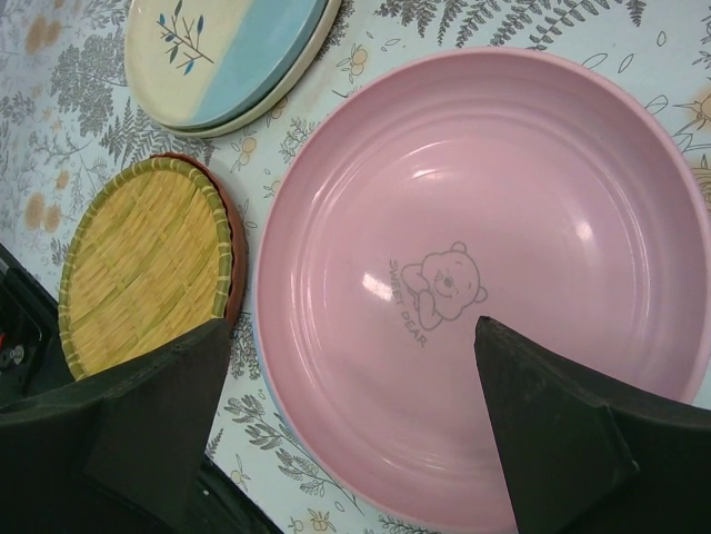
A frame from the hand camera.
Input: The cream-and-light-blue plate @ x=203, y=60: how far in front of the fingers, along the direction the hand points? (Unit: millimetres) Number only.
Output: 232
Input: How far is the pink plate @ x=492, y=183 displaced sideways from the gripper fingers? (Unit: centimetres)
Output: 6.3 to the right
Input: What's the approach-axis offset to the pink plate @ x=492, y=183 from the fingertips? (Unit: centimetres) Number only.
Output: 7.6
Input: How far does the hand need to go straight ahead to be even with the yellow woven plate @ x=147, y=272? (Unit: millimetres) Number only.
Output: 124
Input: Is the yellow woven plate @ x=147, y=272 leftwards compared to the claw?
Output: Yes.
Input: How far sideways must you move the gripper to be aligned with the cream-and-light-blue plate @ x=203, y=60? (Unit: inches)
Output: 4.3 to the left
